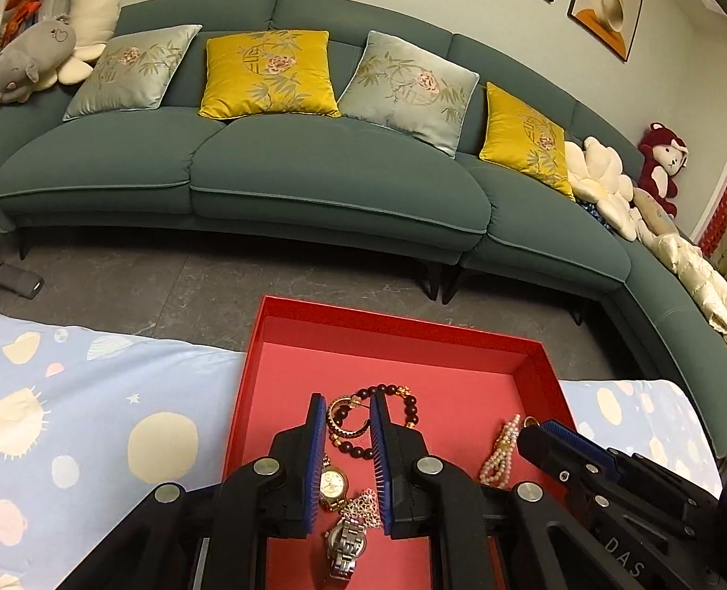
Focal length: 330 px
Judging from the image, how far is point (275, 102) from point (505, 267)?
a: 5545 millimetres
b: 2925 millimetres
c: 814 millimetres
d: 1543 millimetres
c: 814 millimetres
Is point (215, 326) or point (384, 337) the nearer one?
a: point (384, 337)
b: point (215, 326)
a: point (384, 337)
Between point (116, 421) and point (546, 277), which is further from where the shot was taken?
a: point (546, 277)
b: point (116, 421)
a: point (546, 277)
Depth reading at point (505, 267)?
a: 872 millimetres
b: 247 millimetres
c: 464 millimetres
a: 872 millimetres
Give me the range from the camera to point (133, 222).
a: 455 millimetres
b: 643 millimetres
b: 643 millimetres
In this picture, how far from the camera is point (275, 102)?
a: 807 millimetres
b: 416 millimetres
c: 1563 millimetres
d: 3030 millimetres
a: 807 millimetres
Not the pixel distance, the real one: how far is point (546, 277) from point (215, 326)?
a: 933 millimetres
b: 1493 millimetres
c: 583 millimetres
a: 933 millimetres
